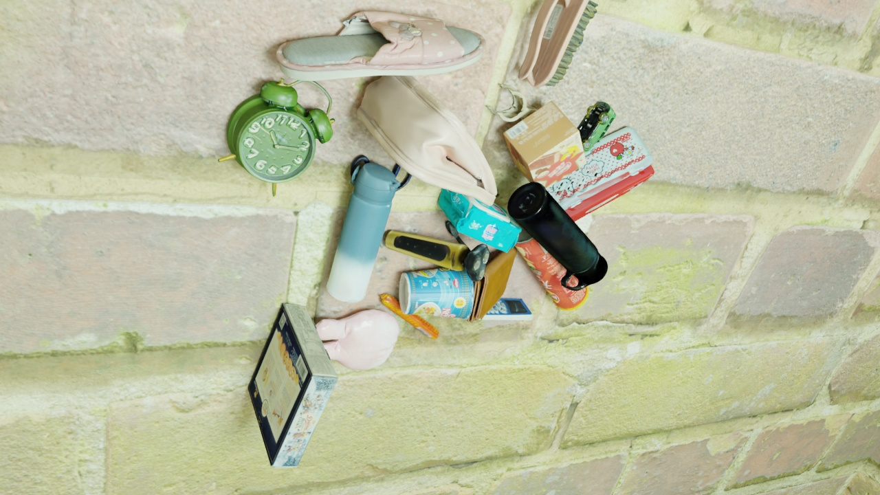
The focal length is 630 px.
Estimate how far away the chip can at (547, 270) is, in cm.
114.9
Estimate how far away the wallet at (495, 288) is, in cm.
110.5
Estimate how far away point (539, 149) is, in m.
0.954
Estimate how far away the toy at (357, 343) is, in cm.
107.1
